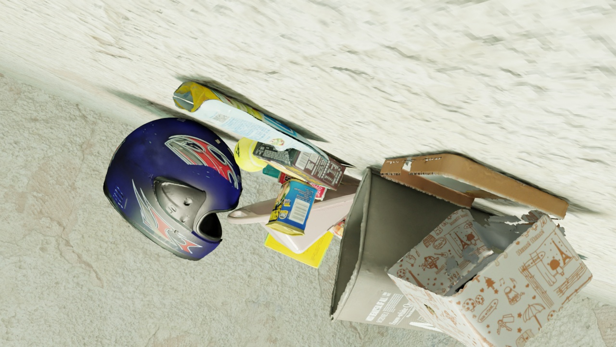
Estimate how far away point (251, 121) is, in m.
0.536
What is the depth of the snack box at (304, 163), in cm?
71.1
